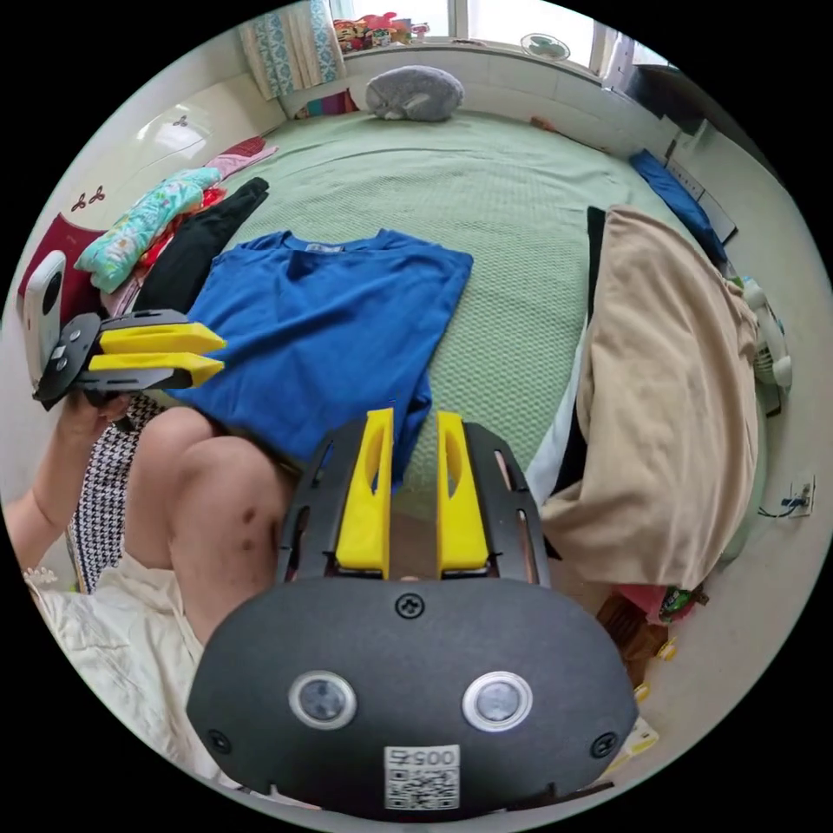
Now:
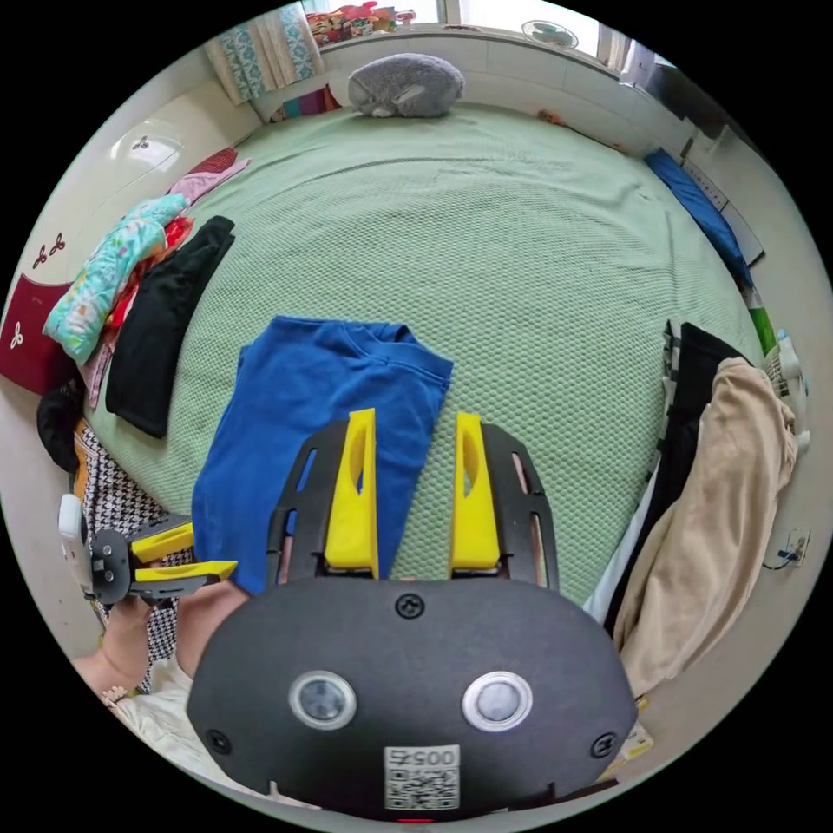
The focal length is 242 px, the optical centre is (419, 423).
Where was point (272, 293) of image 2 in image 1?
[297, 222]
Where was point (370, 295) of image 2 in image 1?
[367, 217]
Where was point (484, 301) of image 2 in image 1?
[445, 218]
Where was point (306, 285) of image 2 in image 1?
[323, 216]
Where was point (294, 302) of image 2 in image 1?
[313, 224]
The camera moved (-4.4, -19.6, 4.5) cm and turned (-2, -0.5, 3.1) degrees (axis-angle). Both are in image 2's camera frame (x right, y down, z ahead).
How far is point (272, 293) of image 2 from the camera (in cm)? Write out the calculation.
In image 1: (297, 222)
Lens distortion: too large to triangulate
Depth ~ 26.8 cm
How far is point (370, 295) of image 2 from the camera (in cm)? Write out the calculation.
In image 1: (367, 217)
Lens distortion: too large to triangulate
Depth ~ 25.2 cm
